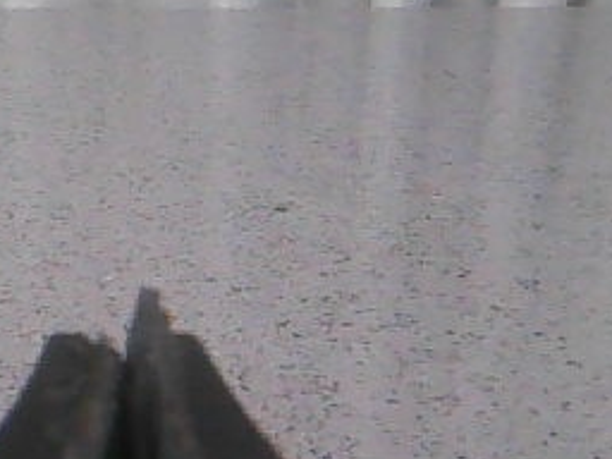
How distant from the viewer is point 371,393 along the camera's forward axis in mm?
322

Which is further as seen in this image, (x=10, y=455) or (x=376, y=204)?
(x=376, y=204)

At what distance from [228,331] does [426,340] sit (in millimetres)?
57

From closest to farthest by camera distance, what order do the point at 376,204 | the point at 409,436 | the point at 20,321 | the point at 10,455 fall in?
1. the point at 10,455
2. the point at 409,436
3. the point at 20,321
4. the point at 376,204

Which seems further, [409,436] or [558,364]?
[558,364]

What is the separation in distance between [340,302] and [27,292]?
0.097 meters

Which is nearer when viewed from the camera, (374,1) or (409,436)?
(409,436)

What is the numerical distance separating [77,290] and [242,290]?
0.171 feet

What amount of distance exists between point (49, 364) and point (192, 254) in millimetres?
285

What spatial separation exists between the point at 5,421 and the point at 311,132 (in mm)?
429

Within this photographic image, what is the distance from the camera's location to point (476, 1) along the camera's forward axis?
2.629 feet

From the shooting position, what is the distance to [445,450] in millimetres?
300

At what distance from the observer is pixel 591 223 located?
0.446m

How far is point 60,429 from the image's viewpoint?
3.80 inches

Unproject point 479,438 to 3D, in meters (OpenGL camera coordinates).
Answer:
(0.042, -0.052, -0.308)

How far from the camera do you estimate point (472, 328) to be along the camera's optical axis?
36.1 centimetres

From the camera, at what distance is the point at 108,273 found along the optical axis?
37.6cm

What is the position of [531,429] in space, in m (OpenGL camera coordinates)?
(0.056, -0.050, -0.313)

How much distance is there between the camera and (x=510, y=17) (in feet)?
2.487

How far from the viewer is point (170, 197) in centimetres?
44.0

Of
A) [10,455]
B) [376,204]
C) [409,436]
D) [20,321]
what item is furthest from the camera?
[376,204]

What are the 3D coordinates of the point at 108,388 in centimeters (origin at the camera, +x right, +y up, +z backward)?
(-1.8, -1.5, -10.7)

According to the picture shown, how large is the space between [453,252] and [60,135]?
0.183 m
